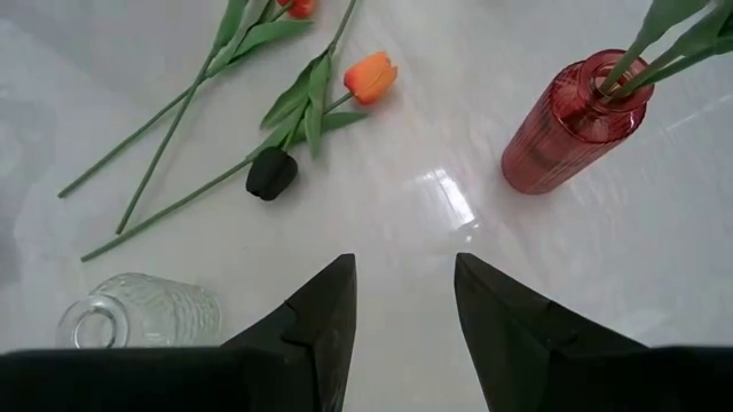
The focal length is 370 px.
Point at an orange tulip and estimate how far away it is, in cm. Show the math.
Position in the image: (370, 78)
Edges: (353, 93), (391, 61)
Span in pixels = √((391 − 353)² + (93 − 61)²) = 50 px
Physical span ≈ 4.1 cm
Depth = focal length × physical span / span in pixels = 370 × 4.1 / 50 = 30.3 cm
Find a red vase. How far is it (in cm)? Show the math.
Position in the image: (578, 124)
Edges: (545, 92), (599, 157)
Span in pixels = √((599 − 545)² + (157 − 92)²) = 85 px
Physical span ≈ 5.1 cm
Depth = focal length × physical span / span in pixels = 370 × 5.1 / 85 = 22.2 cm
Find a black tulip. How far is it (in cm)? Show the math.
Position in the image: (273, 172)
Edges: (251, 192), (288, 156)
Span in pixels = √((288 − 251)² + (192 − 156)²) = 52 px
Physical span ≈ 4.1 cm
Depth = focal length × physical span / span in pixels = 370 × 4.1 / 52 = 29.2 cm
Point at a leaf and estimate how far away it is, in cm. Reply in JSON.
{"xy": [322, 70], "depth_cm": 32.8}
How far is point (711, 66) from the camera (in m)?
0.308
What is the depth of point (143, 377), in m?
0.036
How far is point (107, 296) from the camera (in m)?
0.215
